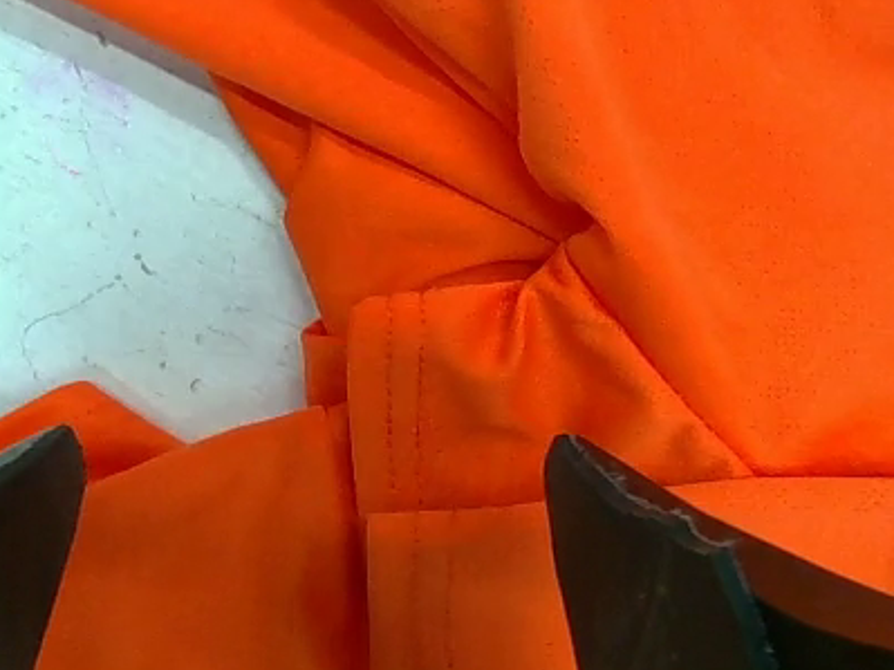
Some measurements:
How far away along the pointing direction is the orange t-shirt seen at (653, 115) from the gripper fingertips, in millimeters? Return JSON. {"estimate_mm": 70}
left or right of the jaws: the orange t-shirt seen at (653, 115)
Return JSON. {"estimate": "right"}
